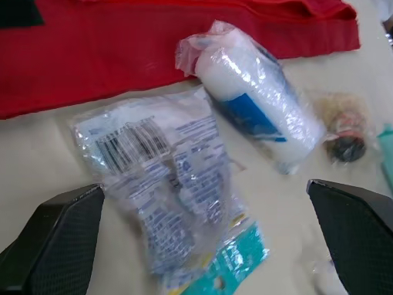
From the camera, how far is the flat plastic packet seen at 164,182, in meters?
0.109
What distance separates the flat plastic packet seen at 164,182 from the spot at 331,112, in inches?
7.5
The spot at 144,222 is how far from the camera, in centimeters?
10.1
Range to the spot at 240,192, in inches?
6.0
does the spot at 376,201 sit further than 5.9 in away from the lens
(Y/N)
N
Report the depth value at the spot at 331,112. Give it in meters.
0.251
